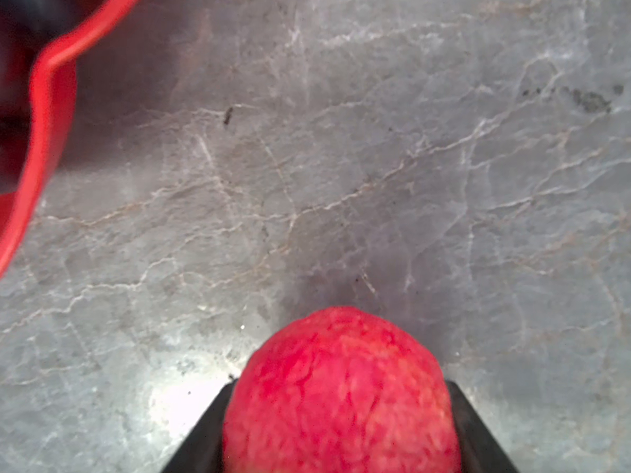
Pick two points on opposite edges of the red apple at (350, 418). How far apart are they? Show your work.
True span ≈ 4.8 cm
Edges: (225, 418), (452, 418)
Span in the image = 452 − 225 = 227 px
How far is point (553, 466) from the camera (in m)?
0.11
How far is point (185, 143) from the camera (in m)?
0.12
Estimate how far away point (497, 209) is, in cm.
10.7
